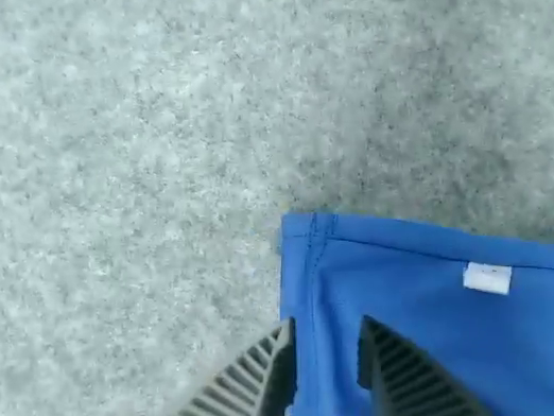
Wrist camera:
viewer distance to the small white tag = 15 cm
